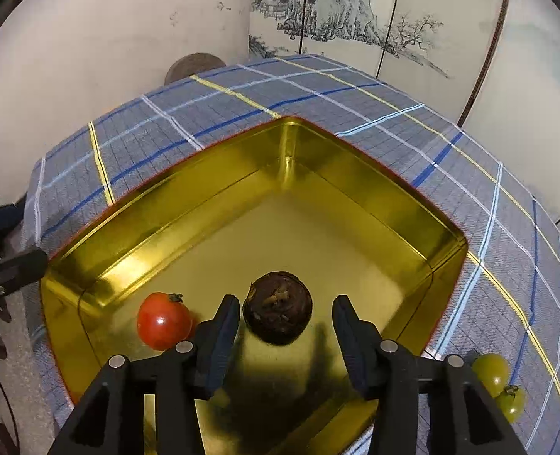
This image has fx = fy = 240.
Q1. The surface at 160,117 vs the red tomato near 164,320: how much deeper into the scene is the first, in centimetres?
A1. 17.7cm

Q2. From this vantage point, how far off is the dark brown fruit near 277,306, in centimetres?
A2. 11.7cm

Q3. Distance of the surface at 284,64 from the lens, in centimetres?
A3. 44.4cm

